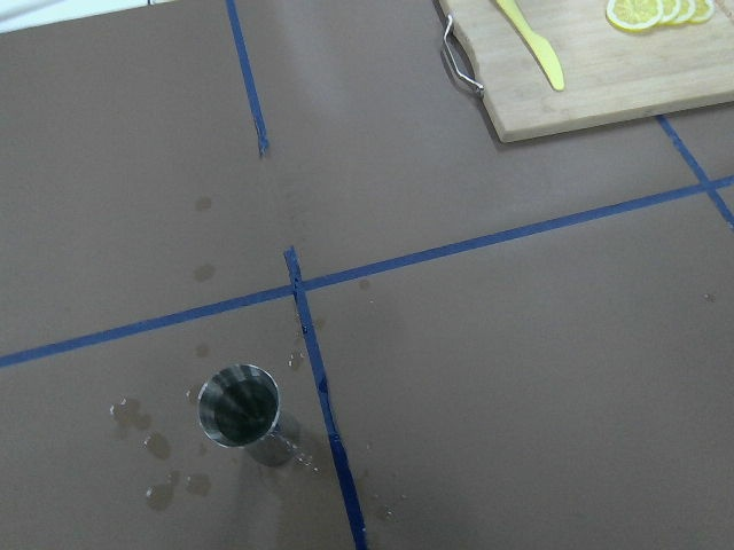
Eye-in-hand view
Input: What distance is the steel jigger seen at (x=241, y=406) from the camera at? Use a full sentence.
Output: Measured from the camera, the steel jigger seen at (x=241, y=406) is 13.4 inches away.
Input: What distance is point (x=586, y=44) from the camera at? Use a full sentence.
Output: Measured from the camera, point (x=586, y=44) is 22.3 inches away.
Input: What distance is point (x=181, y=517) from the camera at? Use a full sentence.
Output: Measured from the camera, point (x=181, y=517) is 15.2 inches away.
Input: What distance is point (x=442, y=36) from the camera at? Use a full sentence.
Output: Measured from the camera, point (x=442, y=36) is 23.6 inches away.
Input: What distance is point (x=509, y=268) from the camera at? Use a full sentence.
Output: Measured from the camera, point (x=509, y=268) is 18.6 inches away.
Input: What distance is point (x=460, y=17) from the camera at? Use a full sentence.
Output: Measured from the camera, point (x=460, y=17) is 23.1 inches away.
